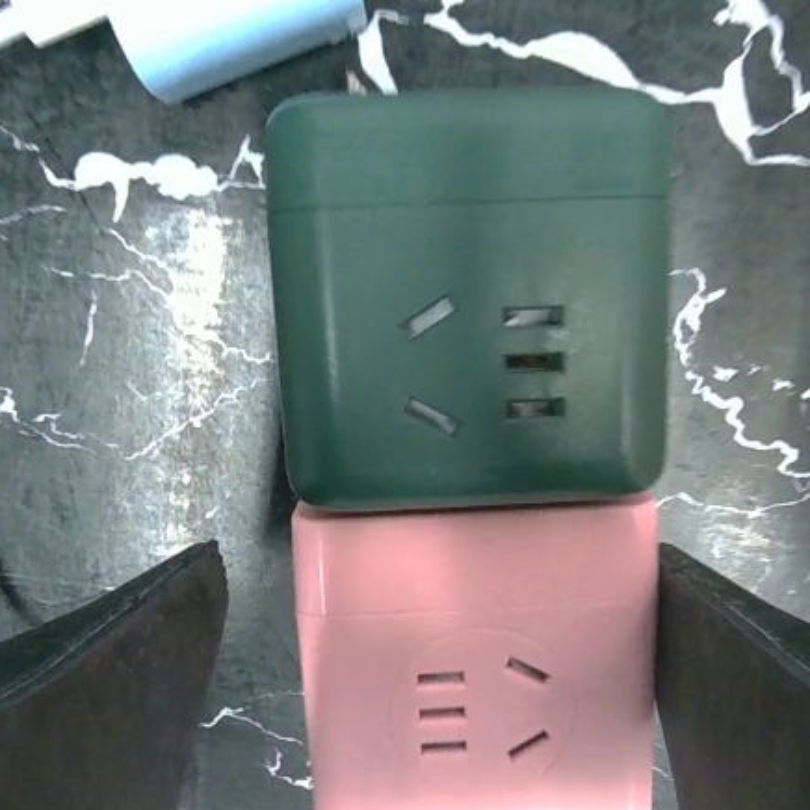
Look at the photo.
(1) my fingertips and the green adapter @ (469,205): how far apart? Don't use digits.
Solution: seven centimetres
(2) How far are the pincers' tips from the pink adapter @ (474,612)? Don't use digits.
Solution: three centimetres
